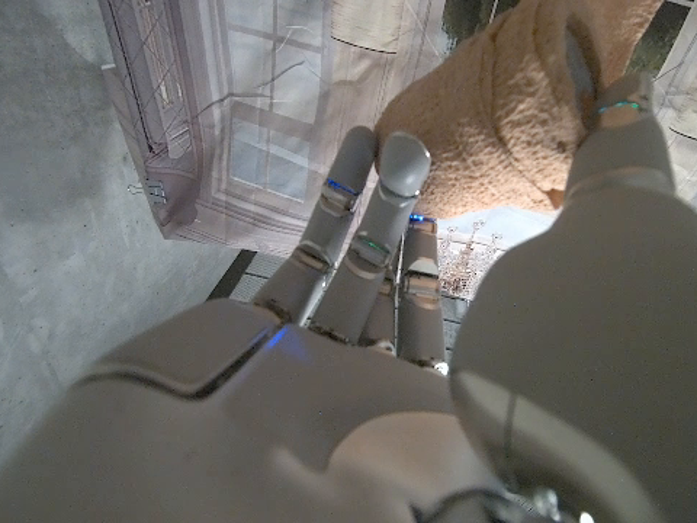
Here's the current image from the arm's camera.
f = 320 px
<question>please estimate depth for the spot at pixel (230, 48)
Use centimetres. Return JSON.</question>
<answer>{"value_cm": 63.0}</answer>
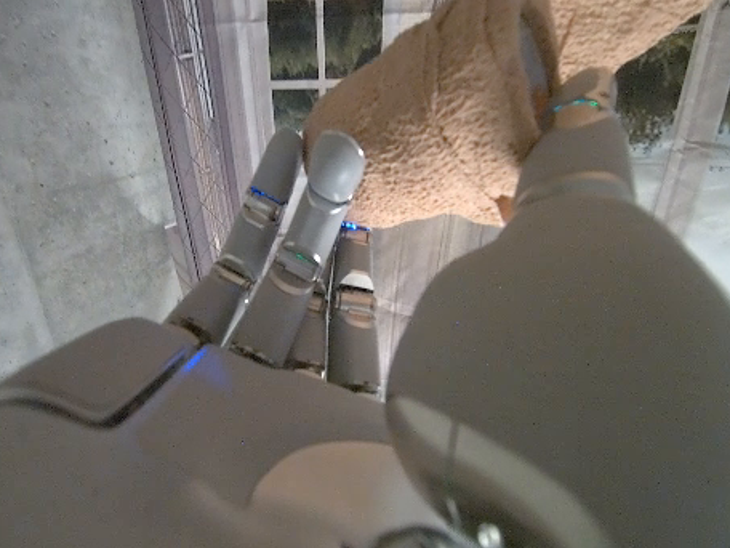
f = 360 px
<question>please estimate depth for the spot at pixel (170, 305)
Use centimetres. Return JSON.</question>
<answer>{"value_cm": 82.9}</answer>
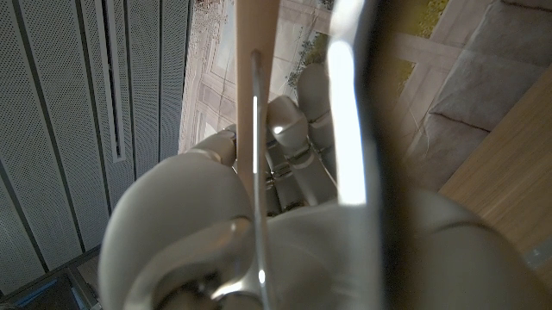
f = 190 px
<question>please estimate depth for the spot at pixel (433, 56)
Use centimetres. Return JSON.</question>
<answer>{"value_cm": 38.7}</answer>
